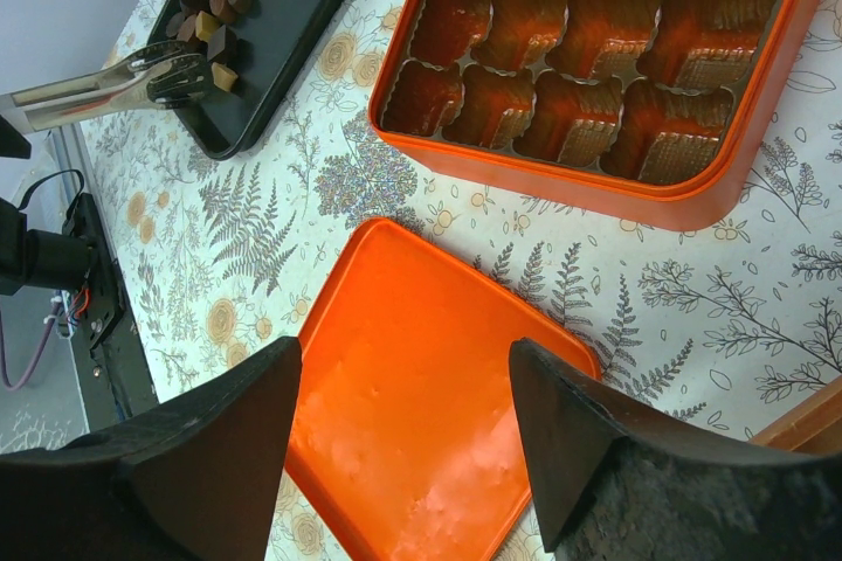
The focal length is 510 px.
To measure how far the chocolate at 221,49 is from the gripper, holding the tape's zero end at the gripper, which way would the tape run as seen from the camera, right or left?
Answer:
left
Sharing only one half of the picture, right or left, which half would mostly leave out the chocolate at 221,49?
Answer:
right
